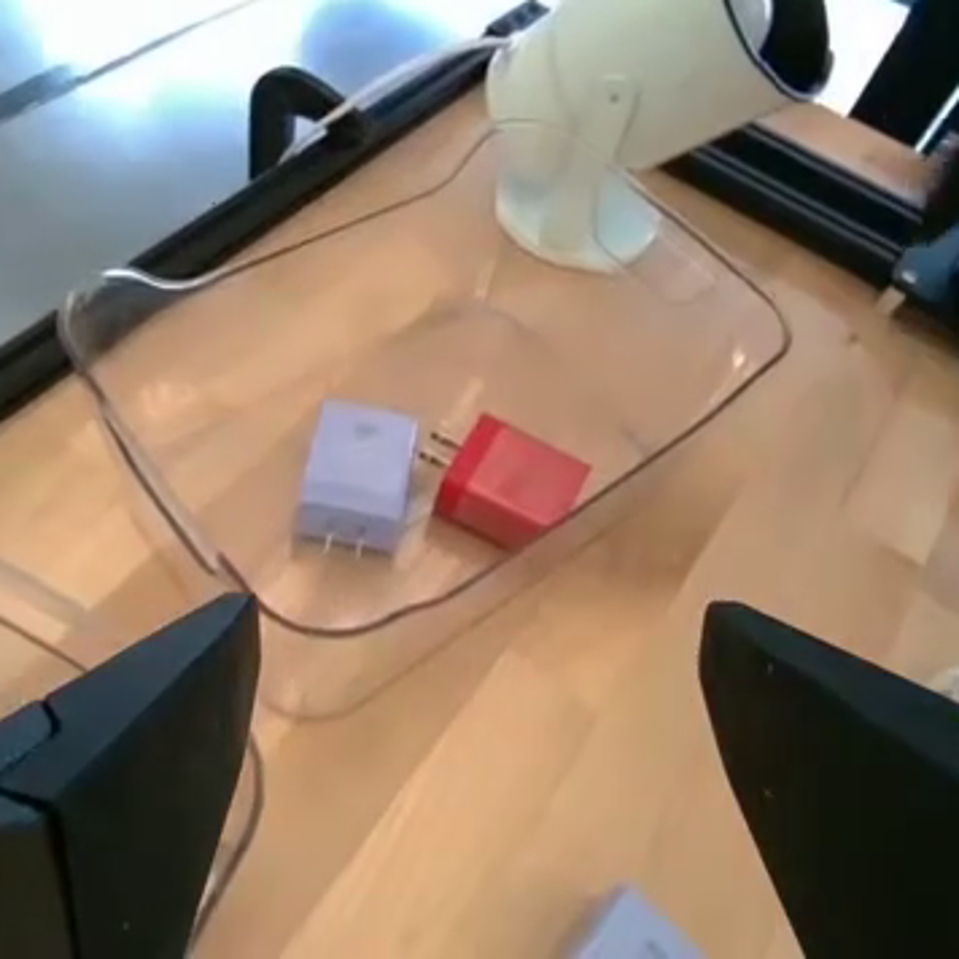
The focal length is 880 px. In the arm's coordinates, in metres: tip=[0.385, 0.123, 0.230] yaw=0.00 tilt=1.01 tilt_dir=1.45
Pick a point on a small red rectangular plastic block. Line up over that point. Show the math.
Small red rectangular plastic block: at (515, 478)
Spot straight below the gripper: (308, 955)
Gap right in the picture ≈ 0.078 m
Gap up in the picture ≈ 0.185 m
Picture right, in the arm's axes = (cos(yaw), sin(yaw)) = (cos(0.00), sin(0.00)) = (1.000, 0.000)
Picture up, in the arm's axes = (-sin(yaw), cos(yaw)) = (0.000, 1.000)
Move = gap right × picture right + gap up × picture up = 0.078 × (1.000, 0.000) + 0.185 × (0.000, 1.000) = (0.078, 0.185) m
New position = tip + move = (0.385, 0.123) + (0.078, 0.185) = (0.463, 0.308) m
Length of the move = √(0.078² + 0.185²) = 0.201 m
Lined up to begin with (within 0.02 m)? 0.201 ≥ 0.02, so no
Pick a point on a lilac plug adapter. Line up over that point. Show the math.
Lilac plug adapter: at (354, 491)
Spot straight below the gripper: (308, 955)
Gap right in the picture ≈ 0.006 m
Gap up in the picture ≈ 0.170 m
Picture right, in the arm's axes = (cos(yaw), sin(yaw)) = (cos(0.00), sin(0.00)) = (1.000, 0.000)
Picture up, in the arm's axes = (-sin(yaw), cos(yaw)) = (0.000, 1.000)
Move = gap right × picture right + gap up × picture up = 0.006 × (1.000, 0.000) + 0.170 × (0.000, 1.000) = (0.006, 0.170) m
New position = tip + move = (0.385, 0.123) + (0.006, 0.170) = (0.391, 0.293) m
Length of the move = √(0.006² + 0.170²) = 0.170 m
Lined up to begin with (within 0.02 m)? 0.170 ≥ 0.02, so no
